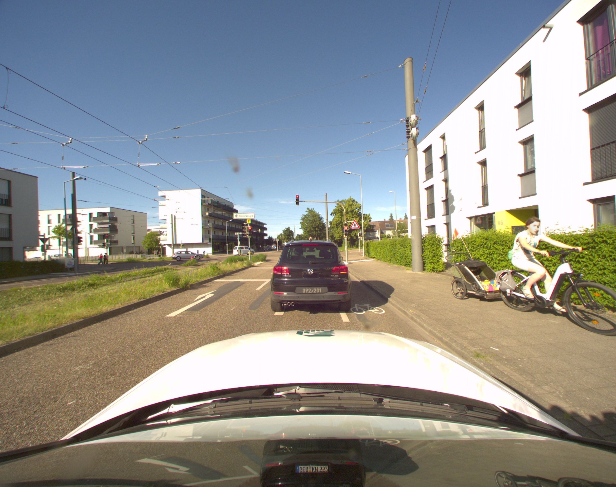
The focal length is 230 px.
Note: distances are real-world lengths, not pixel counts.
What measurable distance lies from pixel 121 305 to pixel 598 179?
13871mm

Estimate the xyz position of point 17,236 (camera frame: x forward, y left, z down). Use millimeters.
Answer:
(20442, 26155, -511)

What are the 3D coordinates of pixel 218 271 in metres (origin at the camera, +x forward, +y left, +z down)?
(11.65, 4.71, 1.47)

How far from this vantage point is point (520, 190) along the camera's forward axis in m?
9.61

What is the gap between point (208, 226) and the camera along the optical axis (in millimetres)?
57070

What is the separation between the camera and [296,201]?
19.5 metres

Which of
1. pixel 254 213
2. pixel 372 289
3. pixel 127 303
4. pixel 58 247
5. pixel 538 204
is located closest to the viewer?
pixel 127 303

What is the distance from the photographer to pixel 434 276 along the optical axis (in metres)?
8.85

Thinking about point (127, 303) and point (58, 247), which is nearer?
point (127, 303)

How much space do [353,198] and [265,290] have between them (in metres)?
46.6

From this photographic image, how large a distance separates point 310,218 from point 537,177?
203 feet

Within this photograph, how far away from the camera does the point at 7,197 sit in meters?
20.0

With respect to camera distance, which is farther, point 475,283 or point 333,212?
point 333,212

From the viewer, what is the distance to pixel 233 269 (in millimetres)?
13328

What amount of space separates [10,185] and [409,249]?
33153 millimetres

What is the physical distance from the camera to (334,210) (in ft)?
172

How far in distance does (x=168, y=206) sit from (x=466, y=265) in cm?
6565

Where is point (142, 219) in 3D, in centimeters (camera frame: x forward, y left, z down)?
(6967, 5141, -669)

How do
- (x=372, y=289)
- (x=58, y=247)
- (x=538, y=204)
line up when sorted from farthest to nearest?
1. (x=58, y=247)
2. (x=538, y=204)
3. (x=372, y=289)

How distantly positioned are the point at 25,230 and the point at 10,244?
166cm

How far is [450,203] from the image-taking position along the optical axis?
1436 cm

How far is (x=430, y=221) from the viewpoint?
1690 centimetres

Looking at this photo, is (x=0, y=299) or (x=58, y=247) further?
(x=58, y=247)
